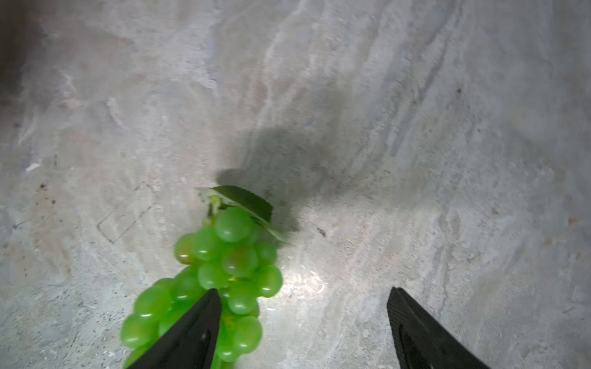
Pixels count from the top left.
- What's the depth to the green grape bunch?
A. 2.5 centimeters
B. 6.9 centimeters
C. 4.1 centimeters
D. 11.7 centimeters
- D.
